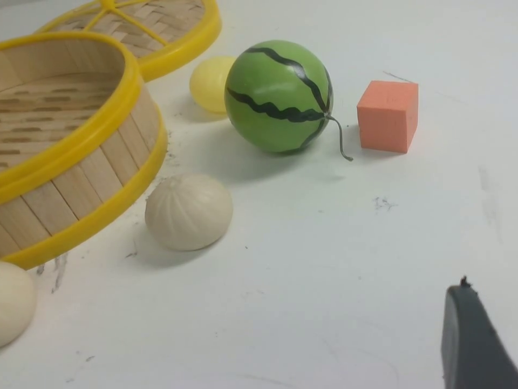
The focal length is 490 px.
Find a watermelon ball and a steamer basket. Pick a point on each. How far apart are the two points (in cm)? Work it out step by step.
Watermelon ball: at (278, 87), depth ≈ 31.7 cm
Steamer basket: at (43, 188), depth ≈ 29.8 cm
Gap in the image plane ≈ 15.5 cm
Depth gap = 31.7 - 29.8 = 1.9 cm
Total distance = sqrt(gap in the image plane^2 + depth gap^2) = sqrt(15.5^2 + 1.9^2) = 15.6 cm
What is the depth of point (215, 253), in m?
0.31
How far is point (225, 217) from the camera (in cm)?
30.8
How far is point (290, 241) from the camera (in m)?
0.31
